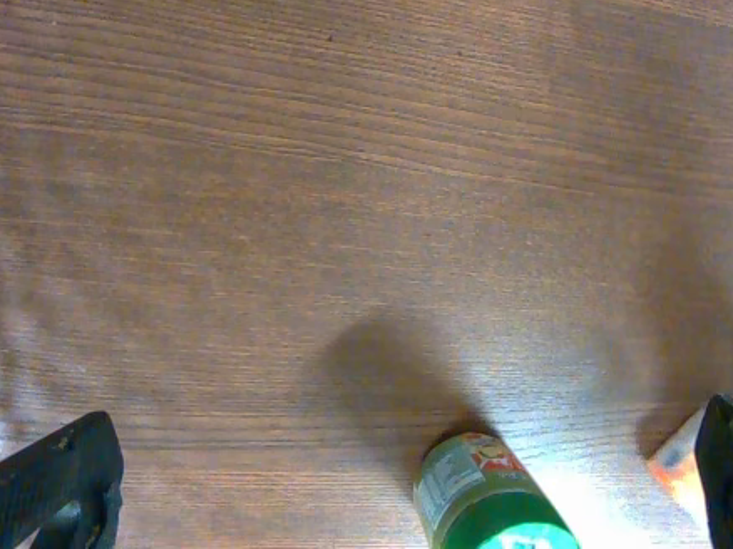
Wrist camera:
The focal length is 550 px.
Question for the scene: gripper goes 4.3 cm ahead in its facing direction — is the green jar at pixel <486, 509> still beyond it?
Yes
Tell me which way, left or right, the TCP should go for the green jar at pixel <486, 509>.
right
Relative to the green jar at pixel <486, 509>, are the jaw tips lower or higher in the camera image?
Higher
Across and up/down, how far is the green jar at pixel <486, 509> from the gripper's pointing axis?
Right by 4.4 cm; down by 15.3 cm
